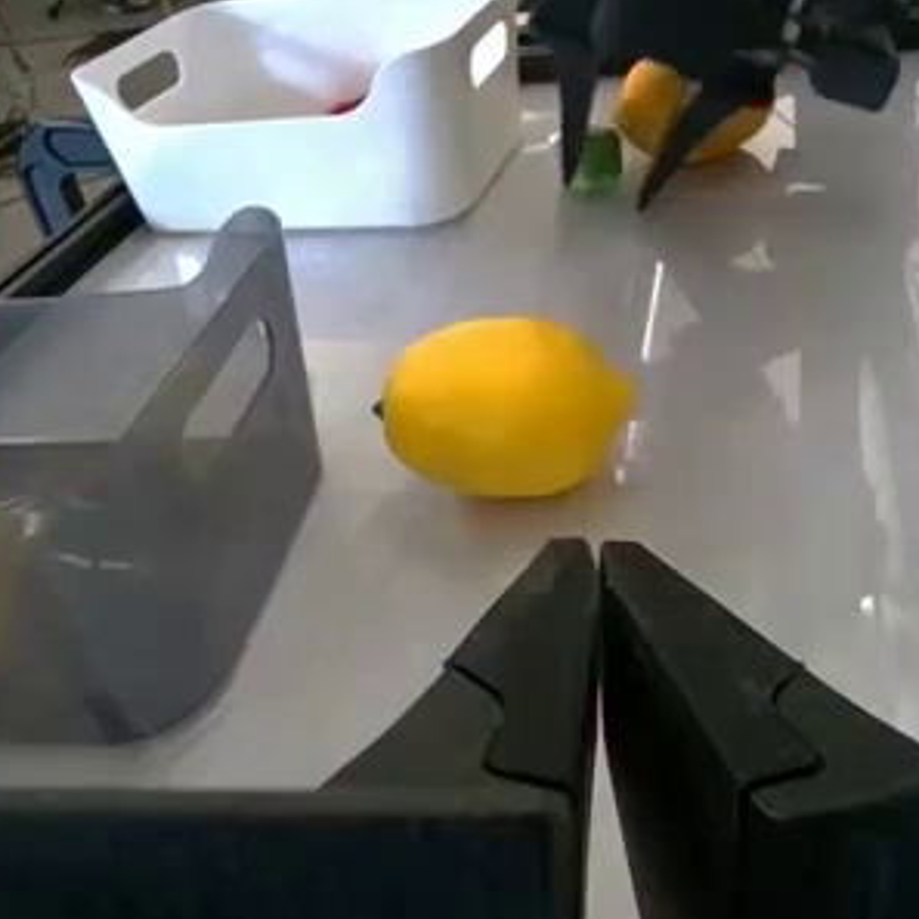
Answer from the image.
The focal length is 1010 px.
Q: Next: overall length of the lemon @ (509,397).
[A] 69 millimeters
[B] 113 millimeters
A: [A] 69 millimeters
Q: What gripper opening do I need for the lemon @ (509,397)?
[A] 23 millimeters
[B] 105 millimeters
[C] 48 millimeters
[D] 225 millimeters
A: [C] 48 millimeters
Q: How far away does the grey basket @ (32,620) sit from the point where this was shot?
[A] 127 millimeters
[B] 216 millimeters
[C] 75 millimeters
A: [B] 216 millimeters
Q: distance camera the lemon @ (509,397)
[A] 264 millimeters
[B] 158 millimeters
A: [A] 264 millimeters
